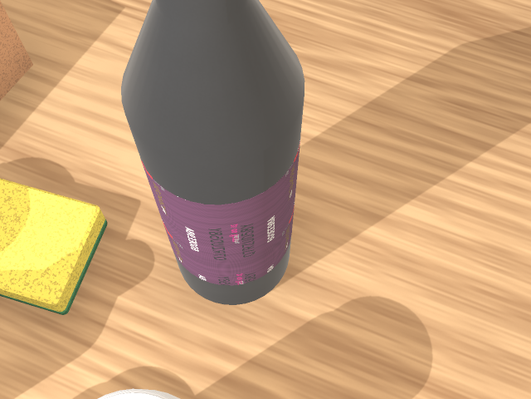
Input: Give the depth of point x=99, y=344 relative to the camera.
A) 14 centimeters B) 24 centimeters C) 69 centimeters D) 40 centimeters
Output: D) 40 centimeters
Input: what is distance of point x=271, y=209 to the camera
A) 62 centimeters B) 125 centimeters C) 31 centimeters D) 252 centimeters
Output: C) 31 centimeters
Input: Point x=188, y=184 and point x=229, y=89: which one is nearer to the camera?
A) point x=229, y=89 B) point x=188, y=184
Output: A) point x=229, y=89
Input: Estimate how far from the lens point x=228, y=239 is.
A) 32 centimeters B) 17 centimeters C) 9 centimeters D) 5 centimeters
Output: A) 32 centimeters
